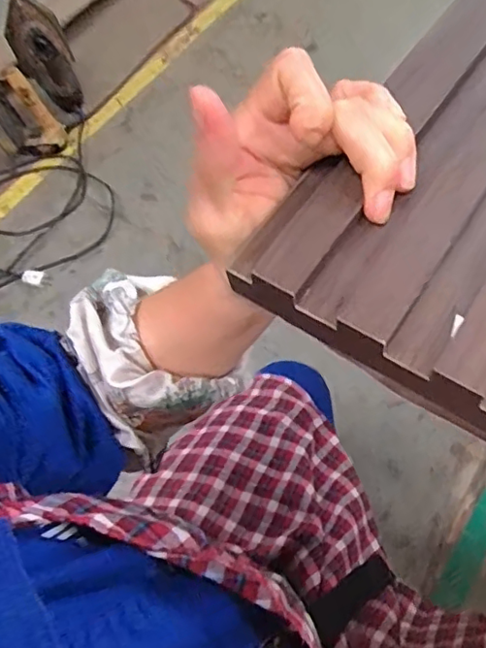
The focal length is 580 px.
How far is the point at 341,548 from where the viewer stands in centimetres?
55.2

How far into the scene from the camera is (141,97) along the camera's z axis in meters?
1.506

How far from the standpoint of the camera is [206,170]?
224 millimetres

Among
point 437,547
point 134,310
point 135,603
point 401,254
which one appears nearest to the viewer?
point 401,254

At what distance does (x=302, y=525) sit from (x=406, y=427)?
49.4 centimetres

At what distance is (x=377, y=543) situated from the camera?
60.3cm

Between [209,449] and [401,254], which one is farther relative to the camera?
[209,449]

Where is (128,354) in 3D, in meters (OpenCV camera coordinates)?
(-0.060, 0.018, 0.333)

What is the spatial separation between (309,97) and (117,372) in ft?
0.574

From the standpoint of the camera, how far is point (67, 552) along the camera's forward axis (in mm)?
264

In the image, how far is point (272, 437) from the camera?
636mm

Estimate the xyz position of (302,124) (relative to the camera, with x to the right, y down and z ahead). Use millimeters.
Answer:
(24, -75, 224)

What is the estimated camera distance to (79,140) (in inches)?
54.54

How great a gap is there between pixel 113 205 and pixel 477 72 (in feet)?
3.735

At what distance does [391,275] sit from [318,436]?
47.3 cm

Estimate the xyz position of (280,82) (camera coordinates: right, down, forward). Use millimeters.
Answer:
(16, -90, 225)

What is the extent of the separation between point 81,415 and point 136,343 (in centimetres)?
5.5

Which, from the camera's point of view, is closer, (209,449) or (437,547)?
(209,449)

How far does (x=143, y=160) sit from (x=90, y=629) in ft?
3.983

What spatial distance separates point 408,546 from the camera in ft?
2.909

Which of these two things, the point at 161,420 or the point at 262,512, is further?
the point at 262,512

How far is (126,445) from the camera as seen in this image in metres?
0.356

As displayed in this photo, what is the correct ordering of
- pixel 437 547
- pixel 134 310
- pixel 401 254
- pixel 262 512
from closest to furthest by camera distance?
pixel 401 254 < pixel 134 310 < pixel 262 512 < pixel 437 547
